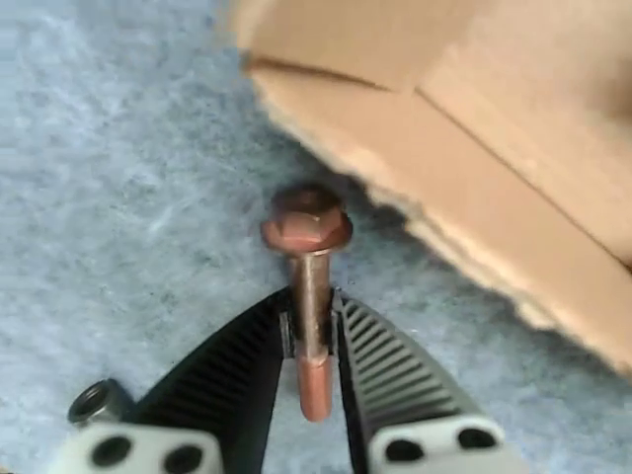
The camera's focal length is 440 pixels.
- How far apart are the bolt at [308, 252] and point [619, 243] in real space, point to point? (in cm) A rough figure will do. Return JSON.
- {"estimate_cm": 6}
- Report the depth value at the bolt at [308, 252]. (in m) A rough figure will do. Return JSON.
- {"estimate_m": 0.09}
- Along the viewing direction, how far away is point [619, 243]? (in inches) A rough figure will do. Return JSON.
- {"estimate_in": 4}
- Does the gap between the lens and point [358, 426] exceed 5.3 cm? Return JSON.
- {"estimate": true}
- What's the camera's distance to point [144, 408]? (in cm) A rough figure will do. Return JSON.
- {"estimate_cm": 8}
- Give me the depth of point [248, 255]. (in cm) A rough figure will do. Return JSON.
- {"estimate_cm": 11}
